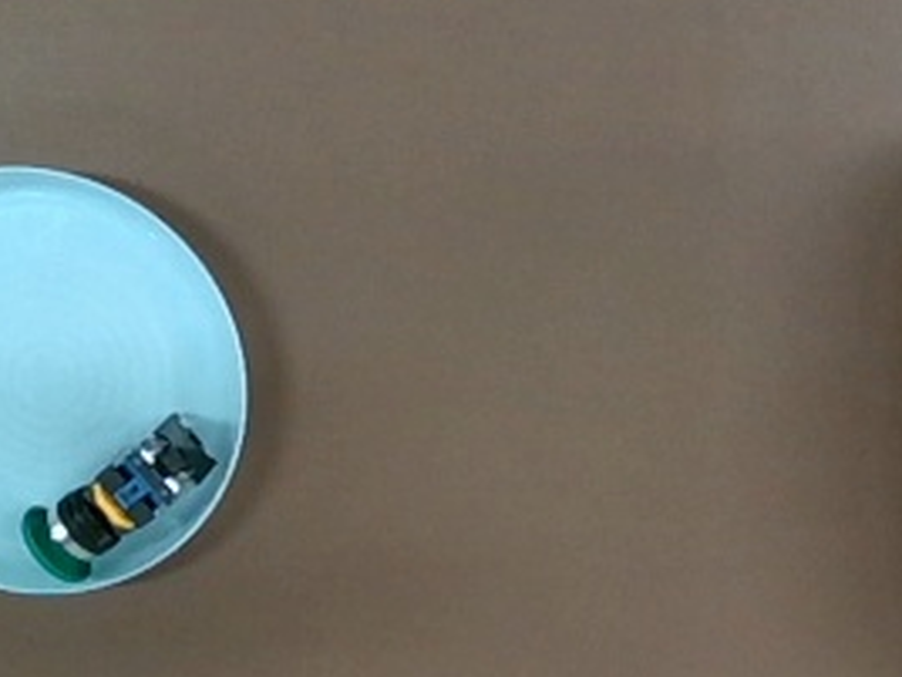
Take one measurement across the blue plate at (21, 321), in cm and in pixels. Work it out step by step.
True size ≈ 18.3 cm
Edge pixels: (31, 170), (31, 591)
Apparent size = 591 - 170 = 421 px
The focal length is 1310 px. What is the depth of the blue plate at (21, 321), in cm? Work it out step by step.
Depth = focal length × true size / apparent size = 1310 × 18.3 / 421 = 56.9 cm
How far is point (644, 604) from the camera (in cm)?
58.8
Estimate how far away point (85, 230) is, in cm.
55.8
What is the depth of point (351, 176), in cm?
55.5
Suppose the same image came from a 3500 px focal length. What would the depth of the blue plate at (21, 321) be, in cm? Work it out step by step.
Depth = focal length × true size / apparent size = 3500 × 18.3 / 421 = 152.1 cm
